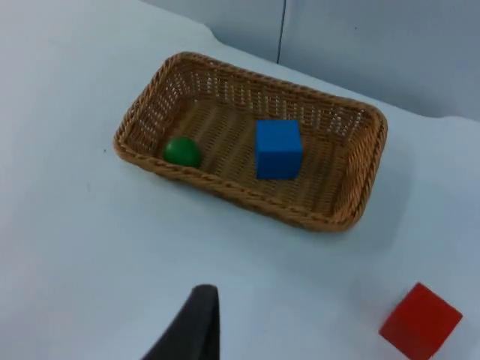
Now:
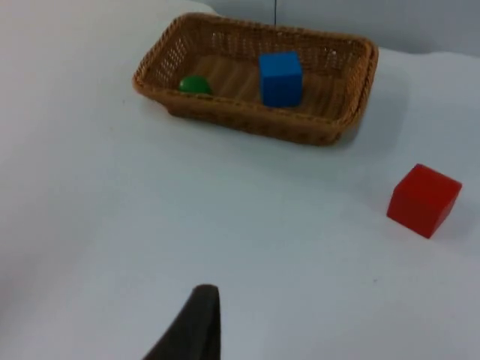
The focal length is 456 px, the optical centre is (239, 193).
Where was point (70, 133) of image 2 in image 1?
[40, 188]
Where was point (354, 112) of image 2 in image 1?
[354, 209]
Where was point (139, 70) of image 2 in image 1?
[123, 127]
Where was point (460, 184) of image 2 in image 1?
[459, 315]
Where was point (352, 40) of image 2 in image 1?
[360, 110]
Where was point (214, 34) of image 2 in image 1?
[209, 78]
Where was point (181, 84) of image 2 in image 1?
[168, 146]
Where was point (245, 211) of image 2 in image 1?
[226, 312]
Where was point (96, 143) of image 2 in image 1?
[69, 204]
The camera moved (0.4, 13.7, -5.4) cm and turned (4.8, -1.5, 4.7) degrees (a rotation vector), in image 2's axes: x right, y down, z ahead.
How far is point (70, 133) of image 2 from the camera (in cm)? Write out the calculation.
Match in image 1: (40, 188)
Lens distortion: small
With the camera's turn undone = (40, 188) rotated by (-4.8, 1.5, -4.7) degrees = (55, 242)
Disparity in y = 242 - 133 = 109 px
Pixels from centre = 242 - 193 = 49 px
Depth = (focal length * move down - pixels from centre * move ahead) / disparity = (456 * 13.7 - 49 * (-5.4)) / 109 = (6247.2 - (-264.6)) / 109 = 6511.8 / 109 = 59.7 cm
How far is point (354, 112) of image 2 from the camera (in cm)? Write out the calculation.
Match in image 1: (354, 209)
Lens distortion: small
With the camera's turn undone = (354, 209) rotated by (-4.8, 1.5, -4.7) degrees = (370, 238)
Disparity in y = 238 - 112 = 126 px
Pixels from centre = 238 - 193 = 45 px
Depth = (focal length * move down - pixels from centre * move ahead) / disparity = (456 * 13.7 - 45 * (-5.4)) / 126 = (6247.2 - (-243)) / 126 = 6490.2 / 126 = 51.5 cm
